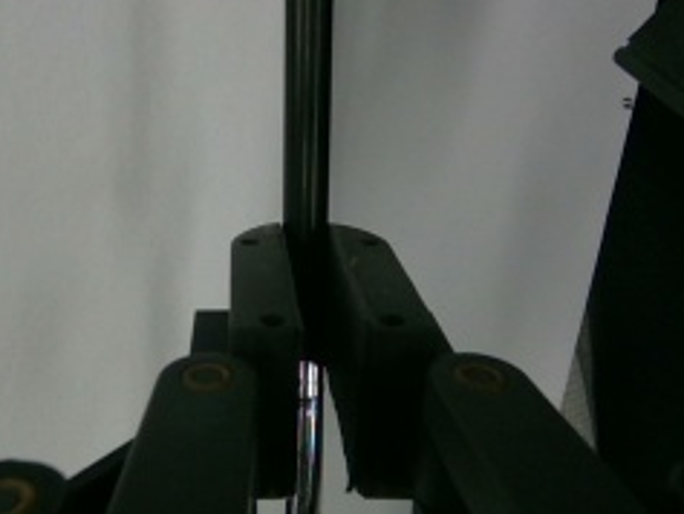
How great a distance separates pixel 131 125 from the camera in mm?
143

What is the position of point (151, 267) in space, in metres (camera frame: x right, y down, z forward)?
(-0.047, 0.003, 0.150)

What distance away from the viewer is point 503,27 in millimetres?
164

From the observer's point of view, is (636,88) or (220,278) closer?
(220,278)

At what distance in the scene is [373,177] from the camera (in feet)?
0.528

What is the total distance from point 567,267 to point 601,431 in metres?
0.104

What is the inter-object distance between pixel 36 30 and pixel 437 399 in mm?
123

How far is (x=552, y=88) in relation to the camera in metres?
0.169

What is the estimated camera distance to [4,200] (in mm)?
138

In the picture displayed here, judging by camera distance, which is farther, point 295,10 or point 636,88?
point 636,88

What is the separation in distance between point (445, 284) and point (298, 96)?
96 mm

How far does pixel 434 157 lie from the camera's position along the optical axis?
16.4cm

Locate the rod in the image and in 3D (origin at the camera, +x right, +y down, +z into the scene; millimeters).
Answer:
(307, 62), at (-5, -26, 83)

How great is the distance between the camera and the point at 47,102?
137 millimetres

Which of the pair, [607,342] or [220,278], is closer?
[220,278]

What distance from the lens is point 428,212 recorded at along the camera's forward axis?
0.166 m

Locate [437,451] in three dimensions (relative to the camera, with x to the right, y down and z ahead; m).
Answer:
(0.010, 0.021, 0.072)
